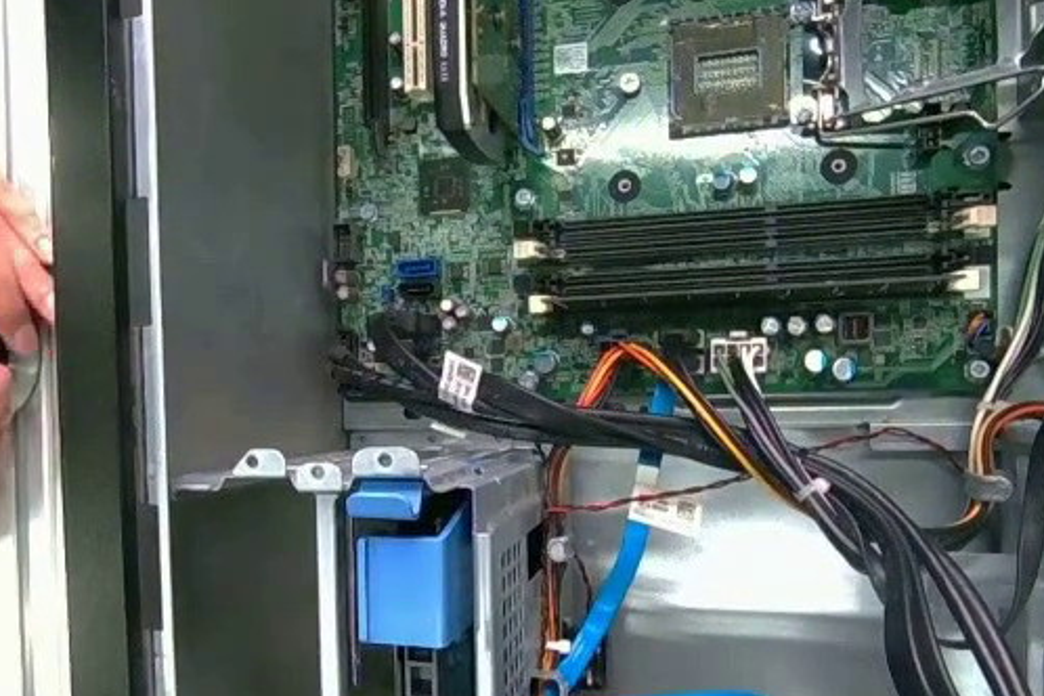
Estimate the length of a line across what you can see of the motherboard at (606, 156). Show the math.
Physical span ≈ 24.6 cm
Opposite edges: (336, 156), (1005, 156)
Span in pixels = 1005 - 336 = 669 px
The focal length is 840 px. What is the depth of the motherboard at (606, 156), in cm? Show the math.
Depth = focal length * physical span / span in pixels = 840 * 24.6 / 669 = 30.9 cm
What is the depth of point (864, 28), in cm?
28.9
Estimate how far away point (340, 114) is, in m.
0.351
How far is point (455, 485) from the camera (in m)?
0.204
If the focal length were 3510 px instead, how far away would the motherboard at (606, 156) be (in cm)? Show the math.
Depth = focal length * physical span / span in pixels = 3510 * 24.6 / 669 = 129.1 cm
